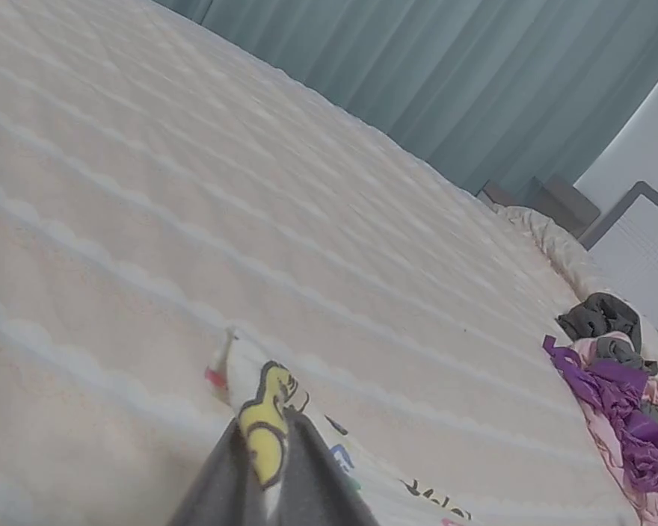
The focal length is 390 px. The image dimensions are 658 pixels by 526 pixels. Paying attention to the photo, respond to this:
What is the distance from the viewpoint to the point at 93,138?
0.305 meters

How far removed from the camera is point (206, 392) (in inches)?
8.42

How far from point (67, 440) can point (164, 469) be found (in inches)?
1.88

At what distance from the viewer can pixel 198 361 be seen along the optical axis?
22.6 cm

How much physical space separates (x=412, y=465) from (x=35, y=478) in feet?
0.781

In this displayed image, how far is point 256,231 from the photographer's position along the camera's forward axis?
0.364 metres

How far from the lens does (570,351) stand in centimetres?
64.3

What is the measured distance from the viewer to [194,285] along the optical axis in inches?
10.49

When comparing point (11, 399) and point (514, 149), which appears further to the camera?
point (514, 149)

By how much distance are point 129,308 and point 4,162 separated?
15.4 cm

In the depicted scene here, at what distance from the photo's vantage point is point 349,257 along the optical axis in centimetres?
43.9

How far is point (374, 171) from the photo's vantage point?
759 millimetres

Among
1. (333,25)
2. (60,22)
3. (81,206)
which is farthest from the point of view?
(333,25)

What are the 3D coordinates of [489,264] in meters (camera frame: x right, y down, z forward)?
(0.323, 0.008, 0.769)

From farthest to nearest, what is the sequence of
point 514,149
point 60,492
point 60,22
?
point 514,149, point 60,22, point 60,492

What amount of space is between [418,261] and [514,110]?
1220 millimetres

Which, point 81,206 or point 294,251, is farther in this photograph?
point 294,251

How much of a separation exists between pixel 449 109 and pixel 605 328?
0.977 m

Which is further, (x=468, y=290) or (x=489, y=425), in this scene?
(x=468, y=290)

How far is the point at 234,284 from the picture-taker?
11.53 inches

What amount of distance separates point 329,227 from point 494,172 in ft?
4.561

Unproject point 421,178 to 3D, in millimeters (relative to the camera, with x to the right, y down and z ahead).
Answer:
(238, -210, 975)

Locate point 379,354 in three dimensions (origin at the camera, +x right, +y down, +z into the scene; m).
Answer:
(0.045, 0.080, 0.343)
